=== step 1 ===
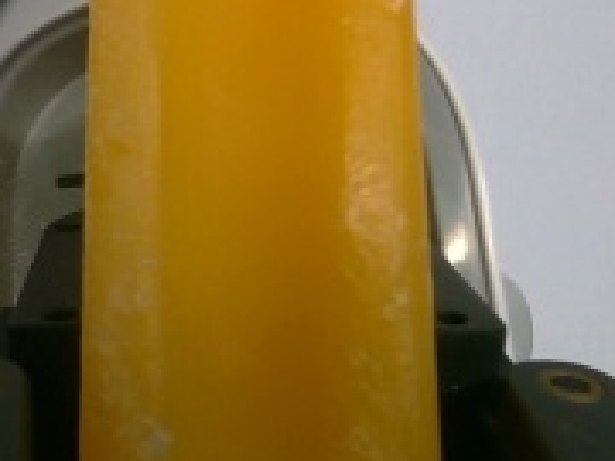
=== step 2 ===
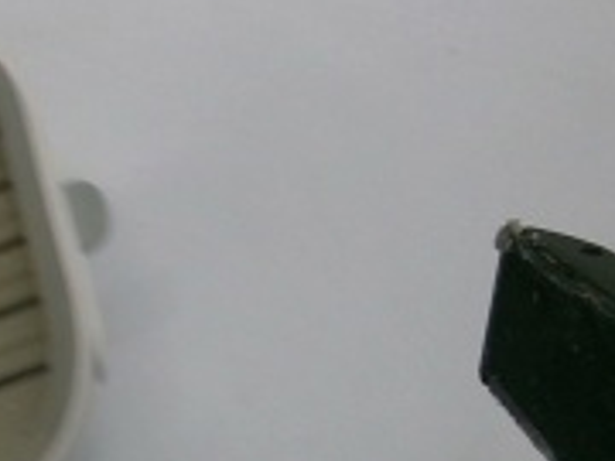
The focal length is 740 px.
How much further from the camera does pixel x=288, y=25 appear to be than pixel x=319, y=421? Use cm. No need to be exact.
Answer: ~8 centimetres.
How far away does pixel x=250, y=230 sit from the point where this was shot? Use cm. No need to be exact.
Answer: ~25 centimetres.
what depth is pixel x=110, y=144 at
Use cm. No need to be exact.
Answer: ~25 centimetres.
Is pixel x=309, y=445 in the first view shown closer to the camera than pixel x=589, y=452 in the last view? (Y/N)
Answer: Y.
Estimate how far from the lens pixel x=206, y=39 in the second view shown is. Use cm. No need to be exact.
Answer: ~29 centimetres.
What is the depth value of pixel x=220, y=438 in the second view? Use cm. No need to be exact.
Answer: ~21 centimetres.
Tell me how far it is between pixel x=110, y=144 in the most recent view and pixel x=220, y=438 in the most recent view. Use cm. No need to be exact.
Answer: ~11 centimetres.
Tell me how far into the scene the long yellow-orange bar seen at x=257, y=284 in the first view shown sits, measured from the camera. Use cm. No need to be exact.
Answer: ~7 centimetres.
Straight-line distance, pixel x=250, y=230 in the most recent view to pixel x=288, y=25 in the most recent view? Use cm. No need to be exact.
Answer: ~10 centimetres.
